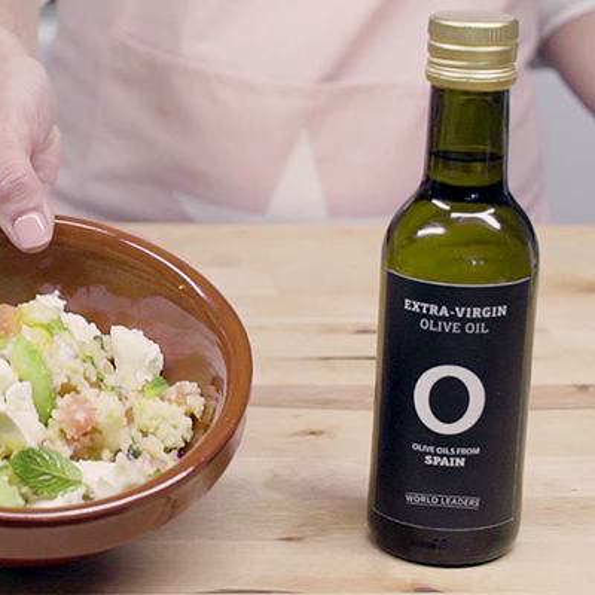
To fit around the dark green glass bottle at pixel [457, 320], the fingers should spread 5.4 cm.
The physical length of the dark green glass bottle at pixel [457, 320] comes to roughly 19.7 cm.
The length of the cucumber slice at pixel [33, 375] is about 3.3 cm.
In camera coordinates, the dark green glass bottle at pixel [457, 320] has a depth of 66.3 cm.
